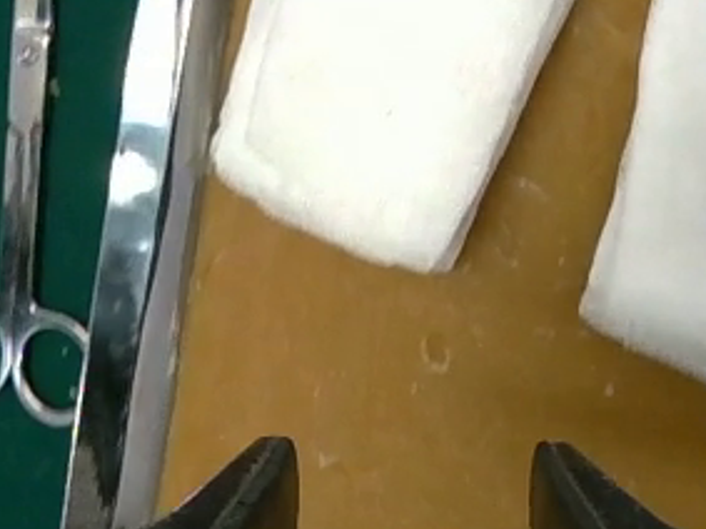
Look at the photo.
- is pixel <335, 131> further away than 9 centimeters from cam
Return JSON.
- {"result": true}
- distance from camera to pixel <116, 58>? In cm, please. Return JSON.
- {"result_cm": 23.1}
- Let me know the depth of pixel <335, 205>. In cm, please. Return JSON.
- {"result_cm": 19.5}
